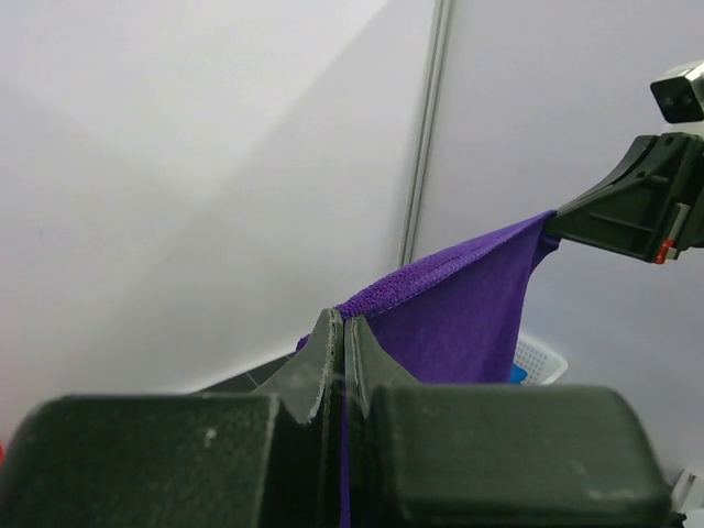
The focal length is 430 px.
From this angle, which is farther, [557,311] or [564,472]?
[557,311]

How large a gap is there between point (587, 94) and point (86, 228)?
2.912ft

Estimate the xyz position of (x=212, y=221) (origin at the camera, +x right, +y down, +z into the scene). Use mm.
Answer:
(-255, -81, 783)

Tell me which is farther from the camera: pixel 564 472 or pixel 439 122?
pixel 439 122

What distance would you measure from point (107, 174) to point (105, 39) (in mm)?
184

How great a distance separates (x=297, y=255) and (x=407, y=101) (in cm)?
43.8

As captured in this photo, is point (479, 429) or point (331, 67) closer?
point (479, 429)

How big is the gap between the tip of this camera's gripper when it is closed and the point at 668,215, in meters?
0.308

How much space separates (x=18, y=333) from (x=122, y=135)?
33.4cm

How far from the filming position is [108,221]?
666 millimetres

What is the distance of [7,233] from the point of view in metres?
0.586

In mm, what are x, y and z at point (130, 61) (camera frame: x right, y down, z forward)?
(-317, -292, 607)

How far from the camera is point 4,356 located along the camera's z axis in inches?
25.10

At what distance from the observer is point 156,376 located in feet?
2.697

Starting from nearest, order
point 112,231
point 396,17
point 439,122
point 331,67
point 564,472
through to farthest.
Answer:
point 564,472 → point 112,231 → point 331,67 → point 396,17 → point 439,122

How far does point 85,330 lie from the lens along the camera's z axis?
701 millimetres

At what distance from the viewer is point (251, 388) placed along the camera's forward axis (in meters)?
0.900

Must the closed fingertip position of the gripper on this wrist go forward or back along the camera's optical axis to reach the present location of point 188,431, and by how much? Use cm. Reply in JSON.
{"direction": "back", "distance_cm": 11.7}

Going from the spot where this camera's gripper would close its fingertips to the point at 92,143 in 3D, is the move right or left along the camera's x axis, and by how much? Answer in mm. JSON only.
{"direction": "left", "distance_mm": 370}

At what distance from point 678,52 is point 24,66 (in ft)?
3.107

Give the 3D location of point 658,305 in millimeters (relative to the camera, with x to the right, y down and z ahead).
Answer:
(559, 71, 782)

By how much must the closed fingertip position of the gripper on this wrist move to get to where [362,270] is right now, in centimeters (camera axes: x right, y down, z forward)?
(2.7, -0.9, 96.3)

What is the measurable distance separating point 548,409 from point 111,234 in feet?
2.488

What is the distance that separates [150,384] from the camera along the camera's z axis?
2.682 ft

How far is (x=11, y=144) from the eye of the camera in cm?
55.4

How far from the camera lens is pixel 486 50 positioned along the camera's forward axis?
910 mm

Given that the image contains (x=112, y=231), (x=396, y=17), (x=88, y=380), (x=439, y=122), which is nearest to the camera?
(x=112, y=231)
